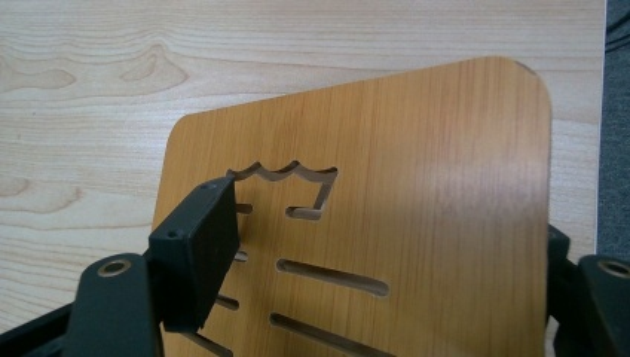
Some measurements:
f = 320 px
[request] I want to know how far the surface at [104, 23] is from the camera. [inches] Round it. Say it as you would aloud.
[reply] seven inches
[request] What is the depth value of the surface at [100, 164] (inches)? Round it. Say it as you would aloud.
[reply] six inches
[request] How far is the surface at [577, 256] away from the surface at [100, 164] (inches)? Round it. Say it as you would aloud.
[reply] eight inches
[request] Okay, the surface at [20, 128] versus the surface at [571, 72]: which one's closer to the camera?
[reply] the surface at [571, 72]
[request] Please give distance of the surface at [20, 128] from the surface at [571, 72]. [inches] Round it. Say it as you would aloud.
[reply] ten inches
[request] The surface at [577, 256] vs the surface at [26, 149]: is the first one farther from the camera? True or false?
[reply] false
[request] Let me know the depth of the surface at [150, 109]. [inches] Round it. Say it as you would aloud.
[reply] six inches
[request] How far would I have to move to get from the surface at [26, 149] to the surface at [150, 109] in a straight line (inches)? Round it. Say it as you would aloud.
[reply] three inches
